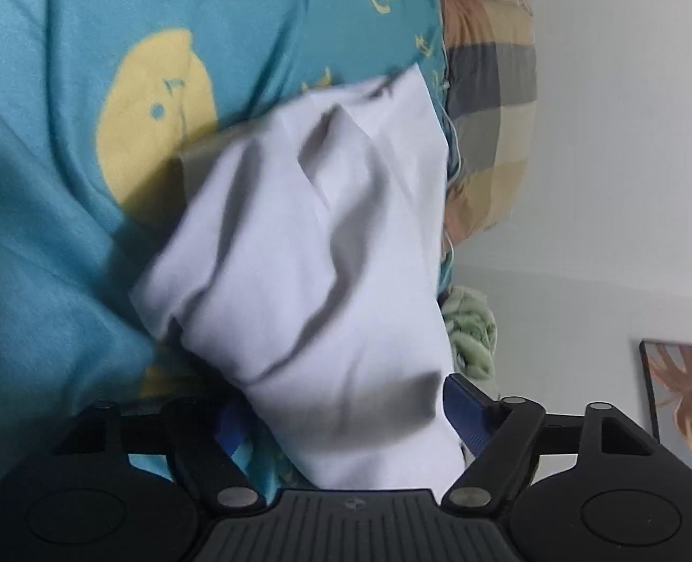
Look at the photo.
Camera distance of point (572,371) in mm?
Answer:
1136mm
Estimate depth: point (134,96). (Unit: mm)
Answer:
99mm
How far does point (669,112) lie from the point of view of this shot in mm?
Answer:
866mm
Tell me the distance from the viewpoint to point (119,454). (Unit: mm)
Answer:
67mm
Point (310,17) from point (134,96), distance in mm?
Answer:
148mm
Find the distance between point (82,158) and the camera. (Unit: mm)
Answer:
84mm
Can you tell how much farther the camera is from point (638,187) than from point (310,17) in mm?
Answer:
873mm
